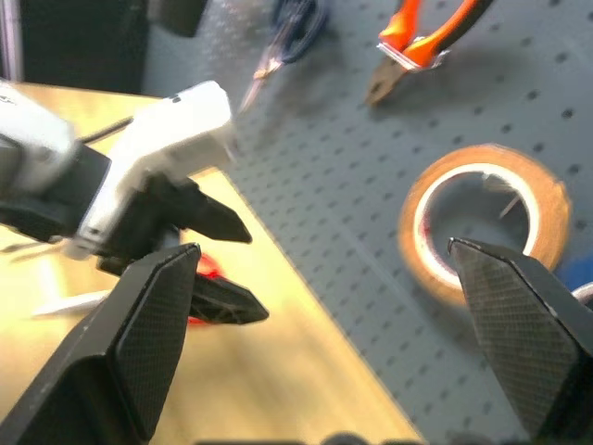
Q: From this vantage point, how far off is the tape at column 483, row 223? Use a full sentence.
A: In camera coordinates, the tape at column 483, row 223 has a depth of 25.6 centimetres.
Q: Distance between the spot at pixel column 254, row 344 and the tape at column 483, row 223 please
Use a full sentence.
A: The distance from the spot at pixel column 254, row 344 to the tape at column 483, row 223 is 21.5 centimetres.
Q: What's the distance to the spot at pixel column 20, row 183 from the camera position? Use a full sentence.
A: The spot at pixel column 20, row 183 appears at a camera distance of 17.2 centimetres.
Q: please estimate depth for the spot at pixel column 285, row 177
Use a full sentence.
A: Measured from the camera, the spot at pixel column 285, row 177 is 42.5 centimetres away.
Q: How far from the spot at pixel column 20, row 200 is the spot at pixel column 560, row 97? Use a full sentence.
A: Taking depth into account, the spot at pixel column 560, row 97 and the spot at pixel column 20, row 200 are 30.8 centimetres apart.
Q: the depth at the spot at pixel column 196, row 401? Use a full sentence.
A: Measured from the camera, the spot at pixel column 196, row 401 is 27.8 centimetres away.
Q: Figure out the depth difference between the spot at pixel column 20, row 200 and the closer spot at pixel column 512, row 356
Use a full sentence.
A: Taking the spot at pixel column 512, row 356 as the reference, the spot at pixel column 20, row 200 is farther away by 9.6 centimetres.
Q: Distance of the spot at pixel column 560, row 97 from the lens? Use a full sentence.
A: From the viewpoint of this photo, the spot at pixel column 560, row 97 is 22.3 centimetres away.
